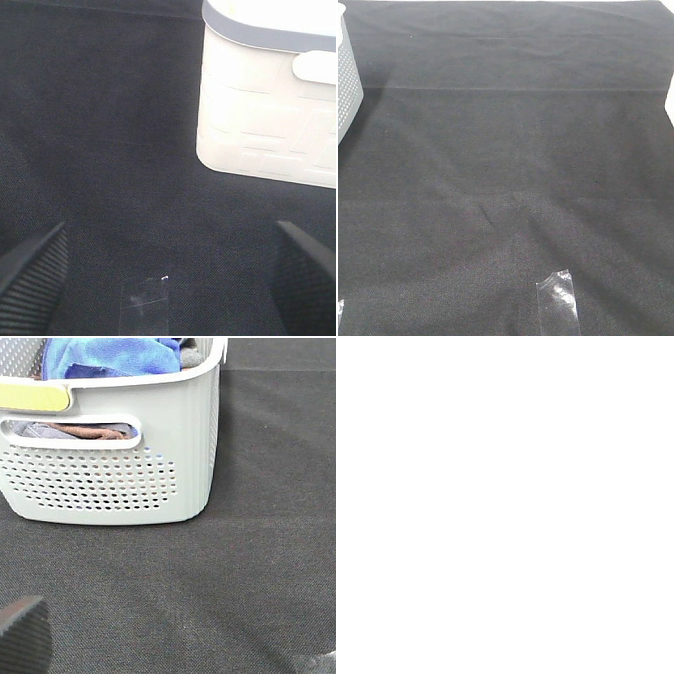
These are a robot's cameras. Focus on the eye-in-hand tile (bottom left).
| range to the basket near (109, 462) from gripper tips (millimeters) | 291 |
